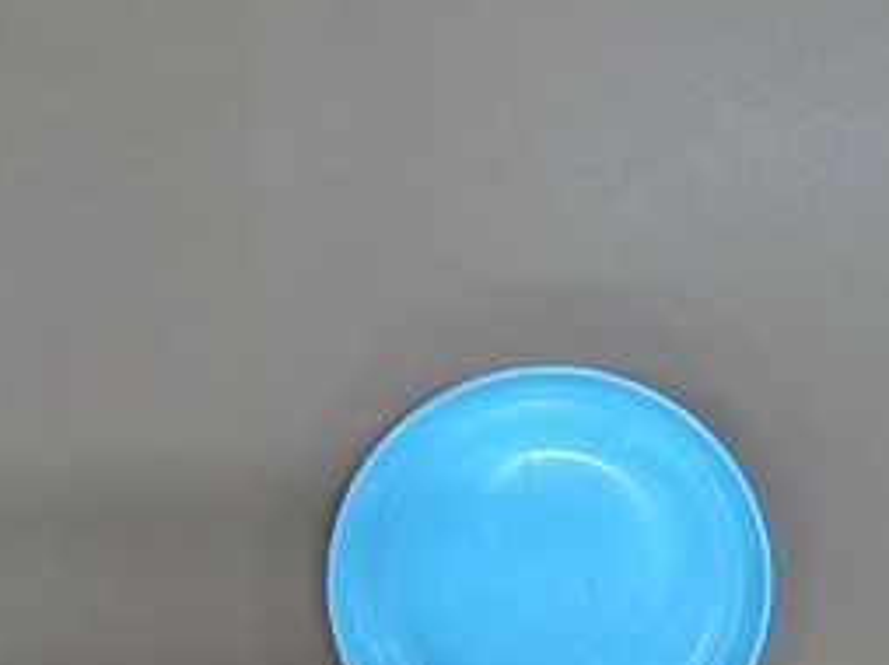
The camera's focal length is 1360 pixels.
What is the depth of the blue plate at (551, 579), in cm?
61.0
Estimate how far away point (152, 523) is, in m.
0.63
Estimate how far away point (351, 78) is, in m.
0.59
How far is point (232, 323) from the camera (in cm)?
61.3
